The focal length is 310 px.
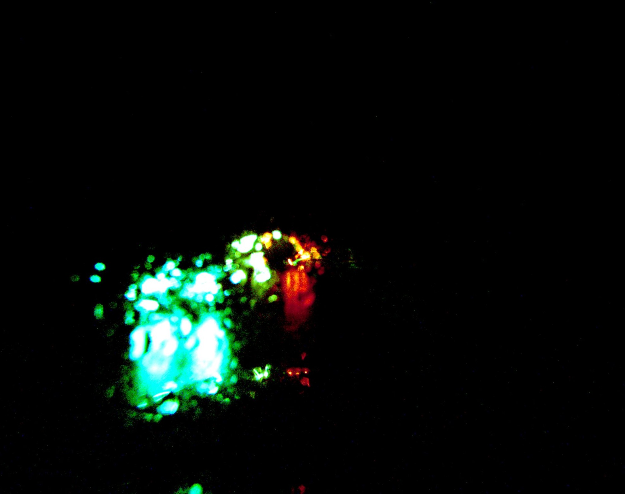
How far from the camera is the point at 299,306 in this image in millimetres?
8305

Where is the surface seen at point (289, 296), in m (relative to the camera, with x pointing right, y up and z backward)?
(-0.79, -1.62, -10.14)

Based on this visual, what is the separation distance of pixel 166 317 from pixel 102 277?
5.29 metres

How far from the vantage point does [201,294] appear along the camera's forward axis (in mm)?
9315

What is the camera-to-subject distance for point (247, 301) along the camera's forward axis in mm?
9393

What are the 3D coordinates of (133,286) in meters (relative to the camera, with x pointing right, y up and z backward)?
(-7.51, -1.63, -12.82)

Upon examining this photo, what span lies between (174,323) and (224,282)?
1856 millimetres

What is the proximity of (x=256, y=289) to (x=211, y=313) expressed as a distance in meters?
4.83

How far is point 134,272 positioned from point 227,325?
8.83m

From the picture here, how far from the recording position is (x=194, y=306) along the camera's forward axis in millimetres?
9247

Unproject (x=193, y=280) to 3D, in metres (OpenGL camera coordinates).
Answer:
(-3.63, -1.01, -9.33)

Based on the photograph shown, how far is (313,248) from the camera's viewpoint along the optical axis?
182 ft

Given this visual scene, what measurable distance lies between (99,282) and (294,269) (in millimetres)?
16303

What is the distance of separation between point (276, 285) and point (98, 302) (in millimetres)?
6385

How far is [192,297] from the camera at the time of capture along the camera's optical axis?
30.3 feet

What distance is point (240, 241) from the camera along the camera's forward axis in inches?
3148

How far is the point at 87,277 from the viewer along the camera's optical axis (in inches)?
396

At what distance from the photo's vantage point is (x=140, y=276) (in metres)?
13.5
